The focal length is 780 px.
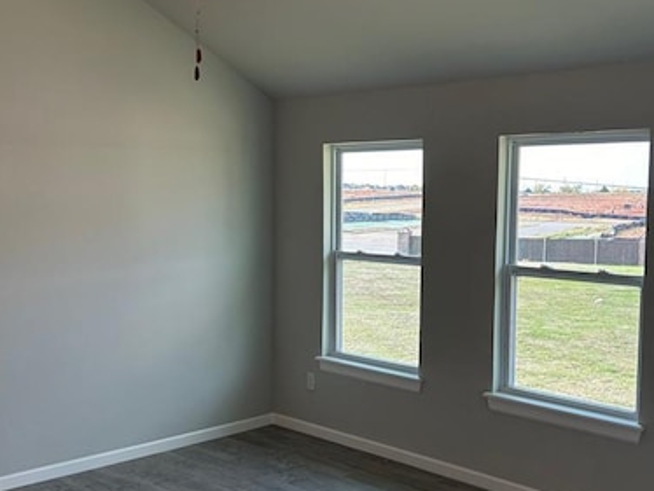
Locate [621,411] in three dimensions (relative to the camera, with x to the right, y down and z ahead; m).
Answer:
(1.48, 0.84, 3.83)

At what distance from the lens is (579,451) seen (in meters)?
3.92

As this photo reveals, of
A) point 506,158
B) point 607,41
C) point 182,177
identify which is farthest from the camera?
point 182,177

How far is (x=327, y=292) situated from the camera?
529 cm

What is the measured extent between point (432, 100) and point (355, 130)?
2.11ft

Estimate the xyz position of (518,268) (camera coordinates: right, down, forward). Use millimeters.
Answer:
(1056, 126, 4236)

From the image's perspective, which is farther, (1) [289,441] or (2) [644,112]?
(1) [289,441]

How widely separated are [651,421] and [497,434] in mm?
892

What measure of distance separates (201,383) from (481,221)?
2.18 m

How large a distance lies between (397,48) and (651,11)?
1.41 m

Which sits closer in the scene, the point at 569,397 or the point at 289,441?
the point at 569,397

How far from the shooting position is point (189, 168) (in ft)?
16.6

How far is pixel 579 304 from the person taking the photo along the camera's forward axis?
4.03m

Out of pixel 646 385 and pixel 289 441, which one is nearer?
pixel 646 385

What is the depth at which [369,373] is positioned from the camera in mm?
4966

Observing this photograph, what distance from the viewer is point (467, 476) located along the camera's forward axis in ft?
14.5

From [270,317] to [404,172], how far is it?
4.98 feet

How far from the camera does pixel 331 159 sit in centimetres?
528

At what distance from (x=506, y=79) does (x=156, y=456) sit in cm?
309

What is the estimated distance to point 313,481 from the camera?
445 centimetres

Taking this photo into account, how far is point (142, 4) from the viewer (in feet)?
15.6

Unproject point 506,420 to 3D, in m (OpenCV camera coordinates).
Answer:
(0.99, 0.97, 4.23)

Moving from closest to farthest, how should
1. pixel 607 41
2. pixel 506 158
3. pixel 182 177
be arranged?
pixel 607 41
pixel 506 158
pixel 182 177
